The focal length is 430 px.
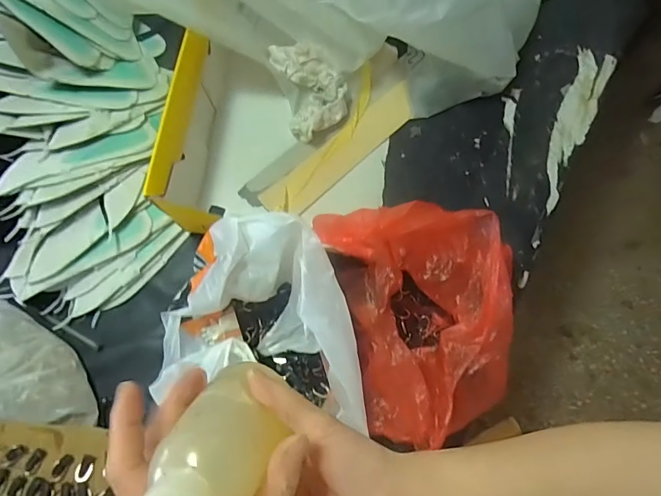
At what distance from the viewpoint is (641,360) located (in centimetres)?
123.5

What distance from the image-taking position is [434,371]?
1.509ft

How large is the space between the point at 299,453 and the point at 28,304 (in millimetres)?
463

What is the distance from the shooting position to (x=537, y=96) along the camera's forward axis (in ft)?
1.91

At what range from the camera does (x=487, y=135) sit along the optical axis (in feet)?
1.88

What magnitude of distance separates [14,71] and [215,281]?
0.37m

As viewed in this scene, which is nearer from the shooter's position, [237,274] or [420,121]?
[237,274]

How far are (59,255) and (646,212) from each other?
1574 millimetres

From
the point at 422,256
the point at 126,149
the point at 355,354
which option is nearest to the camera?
the point at 355,354

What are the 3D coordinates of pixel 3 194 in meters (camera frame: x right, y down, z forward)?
(-0.379, -0.061, 0.494)

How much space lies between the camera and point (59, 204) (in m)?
0.49

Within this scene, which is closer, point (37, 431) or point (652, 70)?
point (37, 431)

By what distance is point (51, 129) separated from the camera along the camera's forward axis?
507 mm

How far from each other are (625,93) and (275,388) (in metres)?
1.58

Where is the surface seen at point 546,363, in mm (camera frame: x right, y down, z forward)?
(623, 331, 1227)

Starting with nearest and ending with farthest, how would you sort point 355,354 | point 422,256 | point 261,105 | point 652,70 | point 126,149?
1. point 355,354
2. point 422,256
3. point 126,149
4. point 261,105
5. point 652,70

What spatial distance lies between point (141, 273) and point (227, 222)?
16.9 cm

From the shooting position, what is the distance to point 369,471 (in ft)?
0.81

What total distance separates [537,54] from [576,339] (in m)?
0.93

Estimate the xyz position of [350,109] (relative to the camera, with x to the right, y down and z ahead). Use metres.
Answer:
(0.028, -0.187, 0.576)

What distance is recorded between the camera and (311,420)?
253 mm

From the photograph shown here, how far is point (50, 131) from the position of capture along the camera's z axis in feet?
1.66

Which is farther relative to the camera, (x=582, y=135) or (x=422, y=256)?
(x=582, y=135)
